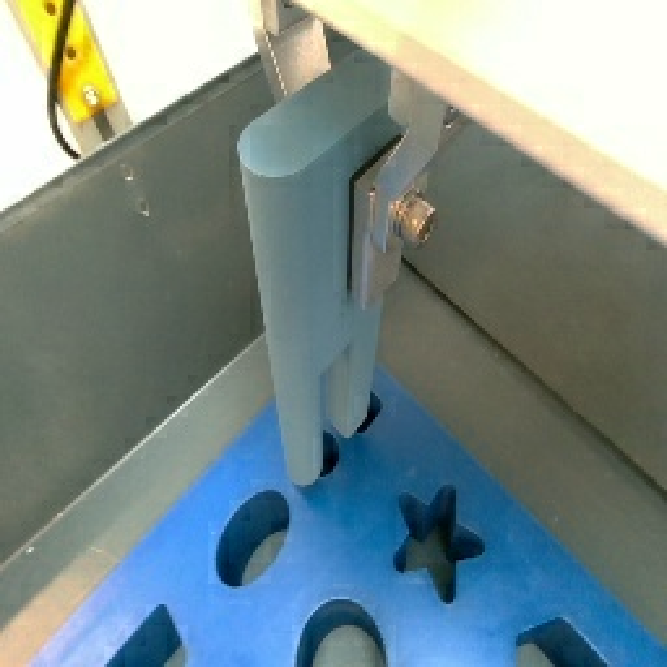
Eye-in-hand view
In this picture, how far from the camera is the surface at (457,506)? The surface at (457,506) is at a depth of 21.9cm.
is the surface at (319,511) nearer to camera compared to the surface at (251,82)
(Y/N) Y
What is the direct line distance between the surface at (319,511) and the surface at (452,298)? distance from the surface at (319,511) to the surface at (452,298) is roughly 18.8cm
